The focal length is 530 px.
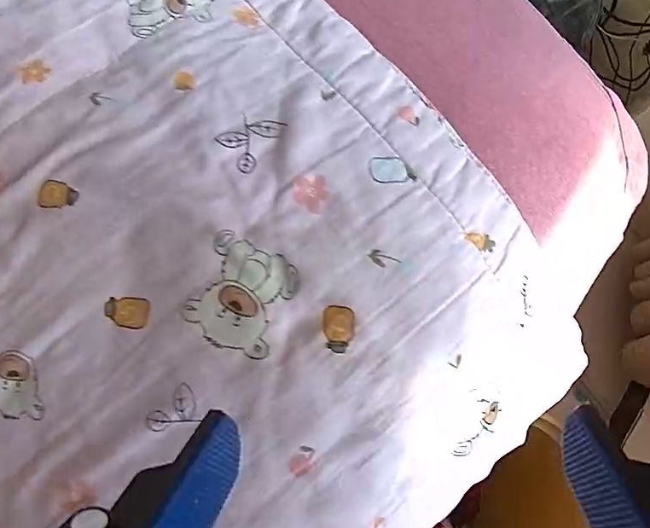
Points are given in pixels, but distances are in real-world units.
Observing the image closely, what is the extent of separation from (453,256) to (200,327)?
134mm

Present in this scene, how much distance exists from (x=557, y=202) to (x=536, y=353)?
0.341 feet

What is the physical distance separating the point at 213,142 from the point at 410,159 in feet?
0.351

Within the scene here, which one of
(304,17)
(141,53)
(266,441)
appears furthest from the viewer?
(304,17)

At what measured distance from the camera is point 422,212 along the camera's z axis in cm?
27.4

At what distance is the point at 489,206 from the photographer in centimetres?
28.9

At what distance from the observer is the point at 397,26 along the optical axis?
1.081ft

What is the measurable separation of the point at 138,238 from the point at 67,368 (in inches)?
2.77

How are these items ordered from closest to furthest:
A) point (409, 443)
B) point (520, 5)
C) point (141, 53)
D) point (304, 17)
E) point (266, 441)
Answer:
point (266, 441)
point (409, 443)
point (141, 53)
point (304, 17)
point (520, 5)

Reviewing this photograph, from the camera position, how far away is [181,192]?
0.253 metres

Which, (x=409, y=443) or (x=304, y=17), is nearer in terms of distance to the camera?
(x=409, y=443)

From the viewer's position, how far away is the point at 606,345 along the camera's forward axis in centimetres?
94.8

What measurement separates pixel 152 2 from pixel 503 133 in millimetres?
241

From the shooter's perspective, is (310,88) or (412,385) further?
(310,88)

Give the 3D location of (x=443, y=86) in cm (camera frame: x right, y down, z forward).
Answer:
(7.5, -11.6, 32.1)

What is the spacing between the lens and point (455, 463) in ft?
0.879

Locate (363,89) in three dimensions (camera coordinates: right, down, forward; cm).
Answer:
(2.1, -10.1, 29.2)

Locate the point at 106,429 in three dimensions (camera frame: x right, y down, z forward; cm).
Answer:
(-10.1, 7.3, 21.5)

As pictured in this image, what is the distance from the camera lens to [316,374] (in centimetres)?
24.3

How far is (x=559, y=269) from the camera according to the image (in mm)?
312

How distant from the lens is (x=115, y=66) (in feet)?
0.879

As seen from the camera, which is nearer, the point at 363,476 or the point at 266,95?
the point at 363,476

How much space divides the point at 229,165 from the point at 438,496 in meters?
0.209
